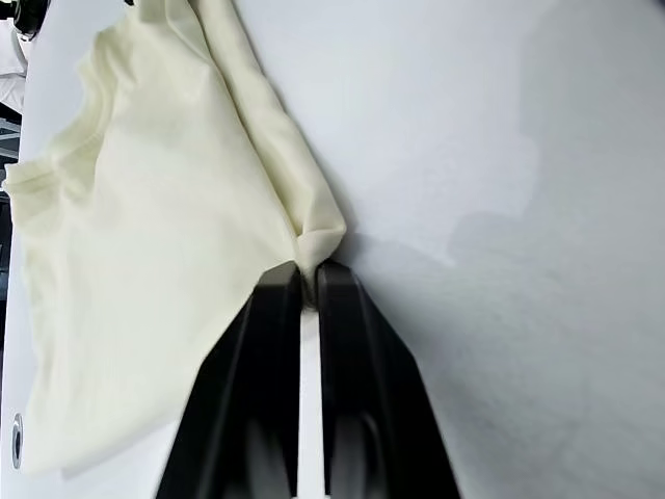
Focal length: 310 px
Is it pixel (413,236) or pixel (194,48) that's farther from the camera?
pixel (194,48)
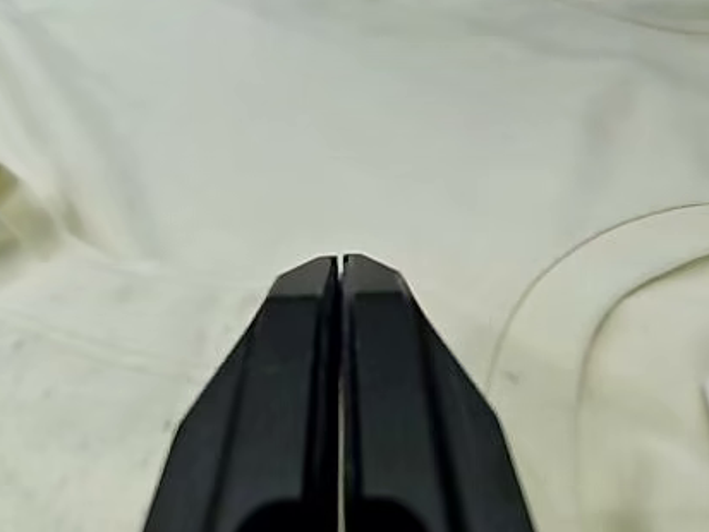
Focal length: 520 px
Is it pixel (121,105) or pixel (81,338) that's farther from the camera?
pixel (121,105)
